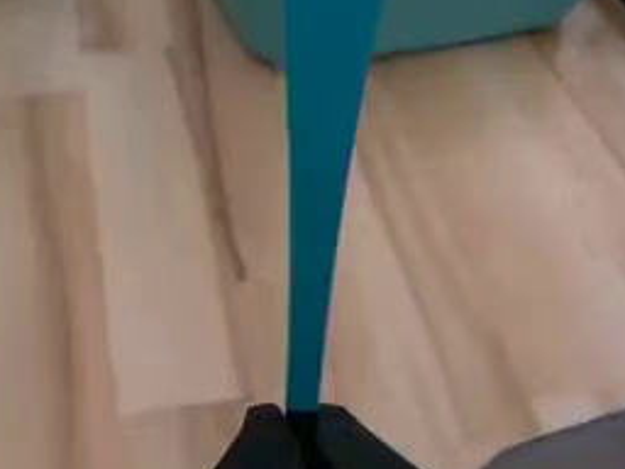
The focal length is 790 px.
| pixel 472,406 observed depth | 27.1 centimeters |
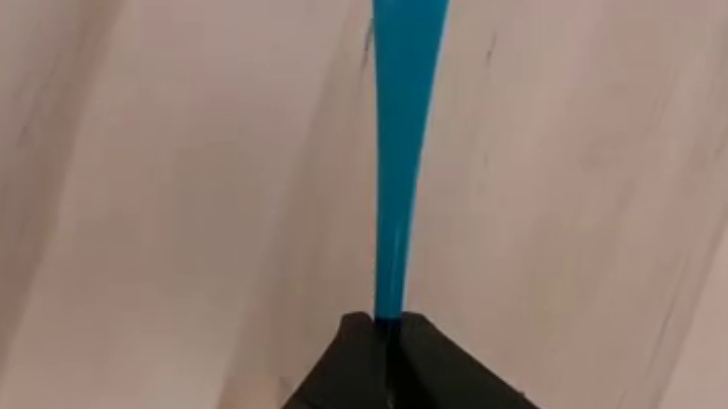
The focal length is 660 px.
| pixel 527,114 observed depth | 13.4 centimeters |
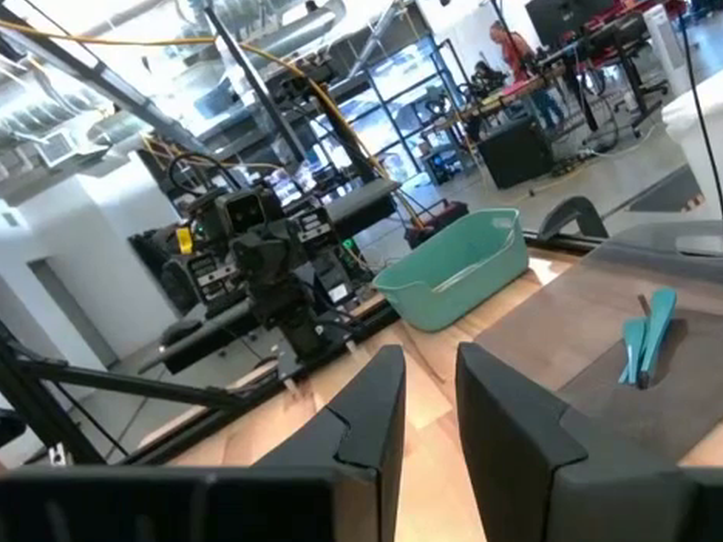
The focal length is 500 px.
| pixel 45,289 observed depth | 488.6 centimeters |
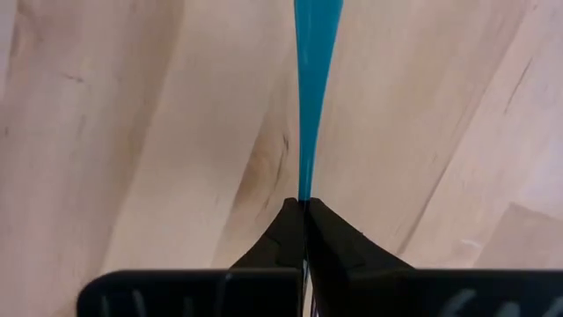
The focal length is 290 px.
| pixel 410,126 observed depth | 12.8 centimeters |
